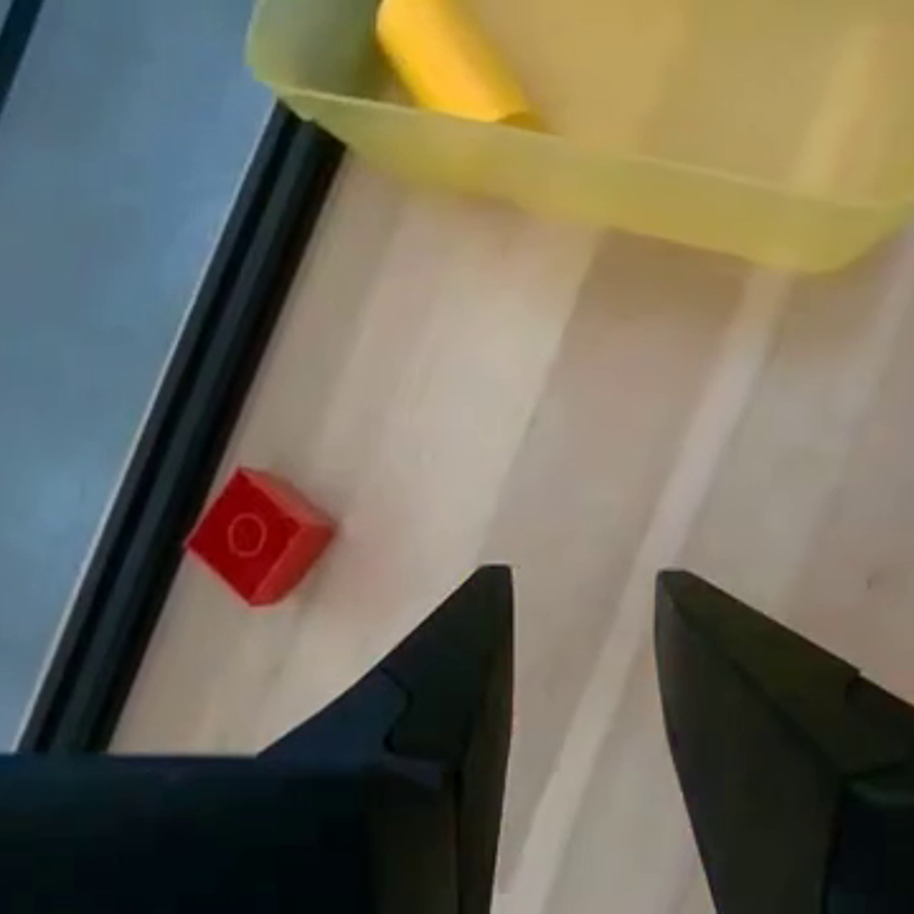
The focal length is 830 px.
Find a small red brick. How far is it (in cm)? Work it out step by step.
Location: (262, 534)
Edge pixels: (215, 501), (304, 572)
Span in the image = √((304 - 215)² + (572 - 501)²) = 114 px
Real span ≈ 3.6 cm
Distance = focal length × real span / span in the image = 830 × 3.6 / 114 = 26.2 cm
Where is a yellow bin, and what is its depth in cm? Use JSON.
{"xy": [752, 123], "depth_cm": 25.5}
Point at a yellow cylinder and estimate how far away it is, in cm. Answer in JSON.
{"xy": [448, 67], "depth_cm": 25.0}
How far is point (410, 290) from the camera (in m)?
0.279
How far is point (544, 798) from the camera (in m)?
0.246
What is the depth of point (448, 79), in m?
0.250
